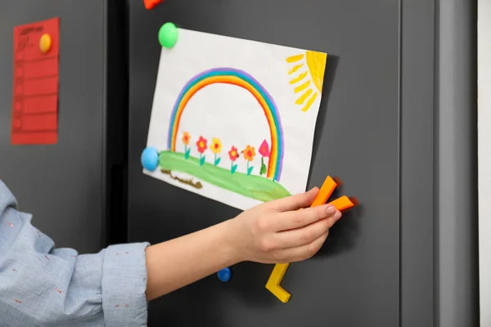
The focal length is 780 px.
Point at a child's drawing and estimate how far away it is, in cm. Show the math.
Pixel: (236, 118)
Opposite edges: (152, 108), (314, 126)
Apparent size = √((314 - 152)² + (126 - 108)²) = 163 px
True size ≈ 20.2 cm
Depth = focal length · true size / apparent size = 780 · 20.2 / 163 = 96.7 cm
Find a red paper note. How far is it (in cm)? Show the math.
Pixel: (36, 83)
Opposite edges: (31, 144), (39, 21)
Apparent size = √((39 - 31)² + (144 - 21)²) = 123 px
True size ≈ 19.5 cm
Depth = focal length · true size / apparent size = 780 · 19.5 / 123 = 123.7 cm
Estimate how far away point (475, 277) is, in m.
0.90
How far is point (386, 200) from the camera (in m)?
0.84
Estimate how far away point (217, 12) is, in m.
0.99
